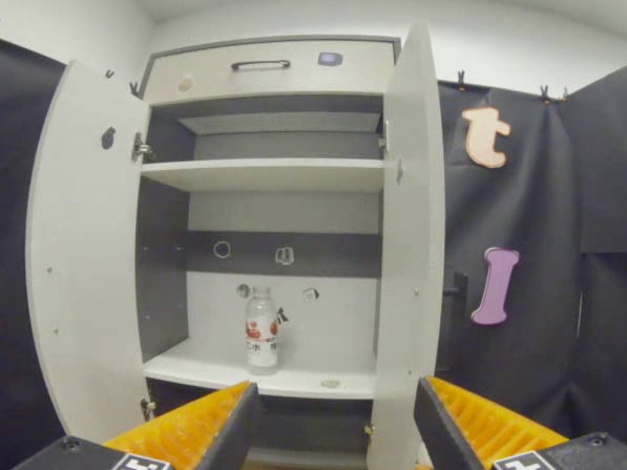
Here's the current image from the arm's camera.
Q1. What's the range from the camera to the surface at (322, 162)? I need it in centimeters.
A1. 54.4 cm

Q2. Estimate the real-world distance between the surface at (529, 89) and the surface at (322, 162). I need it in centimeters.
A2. 116.5 cm

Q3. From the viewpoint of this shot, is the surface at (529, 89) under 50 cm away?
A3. no

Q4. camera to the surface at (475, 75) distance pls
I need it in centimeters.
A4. 109.4 cm

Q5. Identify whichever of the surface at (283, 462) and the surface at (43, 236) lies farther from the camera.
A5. the surface at (283, 462)

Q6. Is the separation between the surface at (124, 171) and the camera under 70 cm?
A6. yes

